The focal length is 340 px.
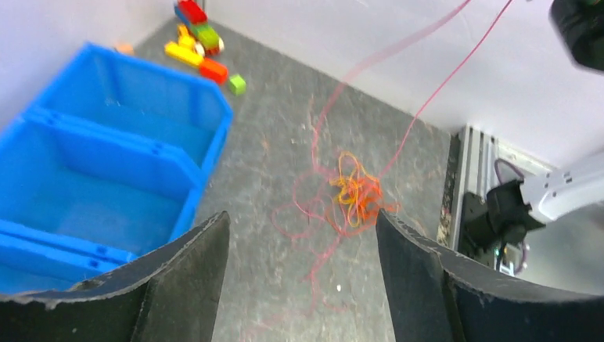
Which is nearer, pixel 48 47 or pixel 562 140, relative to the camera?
pixel 48 47

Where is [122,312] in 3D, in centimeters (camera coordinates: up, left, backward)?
(-2.7, 3.4, -6.3)

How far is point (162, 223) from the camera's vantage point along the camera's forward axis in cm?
51.3

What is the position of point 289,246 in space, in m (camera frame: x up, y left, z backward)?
(-0.122, 0.021, -0.546)

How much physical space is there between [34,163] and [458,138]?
2.757 ft

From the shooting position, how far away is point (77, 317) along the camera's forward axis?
0.166 feet

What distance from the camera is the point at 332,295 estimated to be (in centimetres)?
52.0

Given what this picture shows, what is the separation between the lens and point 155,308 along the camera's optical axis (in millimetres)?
76

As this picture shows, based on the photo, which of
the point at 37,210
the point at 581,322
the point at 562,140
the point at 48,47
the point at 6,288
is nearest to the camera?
the point at 581,322

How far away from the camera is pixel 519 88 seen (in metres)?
0.719

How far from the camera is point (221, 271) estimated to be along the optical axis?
0.136 meters

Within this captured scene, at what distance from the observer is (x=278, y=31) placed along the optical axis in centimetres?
82.7

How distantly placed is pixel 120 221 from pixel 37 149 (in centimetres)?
14.4

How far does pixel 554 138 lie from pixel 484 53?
280 mm

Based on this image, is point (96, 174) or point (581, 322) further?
point (96, 174)

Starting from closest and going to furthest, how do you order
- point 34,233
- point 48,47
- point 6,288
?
point 34,233
point 6,288
point 48,47

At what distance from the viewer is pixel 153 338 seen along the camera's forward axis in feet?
0.248

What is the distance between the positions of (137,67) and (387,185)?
0.490 metres

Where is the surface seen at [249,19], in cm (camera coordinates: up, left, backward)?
(37.1, 12.9, -82.9)

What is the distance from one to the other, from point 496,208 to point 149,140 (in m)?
0.552

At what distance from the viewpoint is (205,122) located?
1.998ft

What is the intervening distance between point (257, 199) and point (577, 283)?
650mm

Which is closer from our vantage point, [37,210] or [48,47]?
[37,210]
